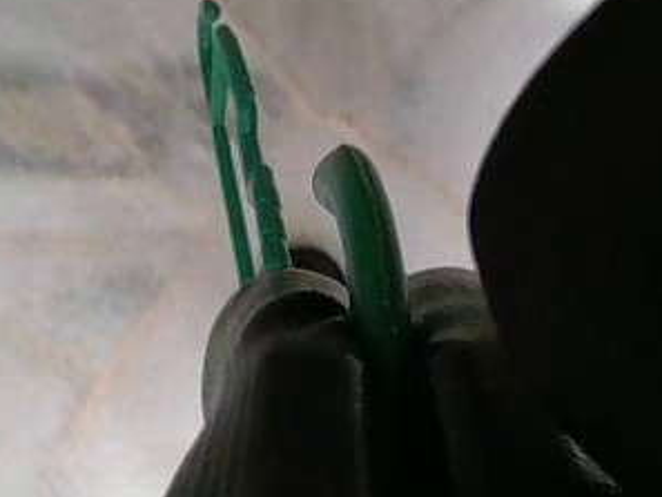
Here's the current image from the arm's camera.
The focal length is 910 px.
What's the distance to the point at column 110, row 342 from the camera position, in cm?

about 62.3 centimeters

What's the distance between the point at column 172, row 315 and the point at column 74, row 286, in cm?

about 7.0 centimeters

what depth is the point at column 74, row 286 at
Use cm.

about 62.1 centimeters

